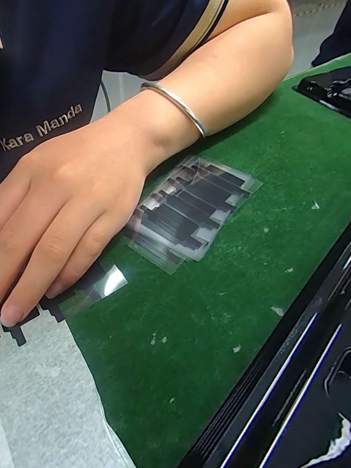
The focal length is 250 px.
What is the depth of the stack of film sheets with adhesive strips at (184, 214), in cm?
18.5
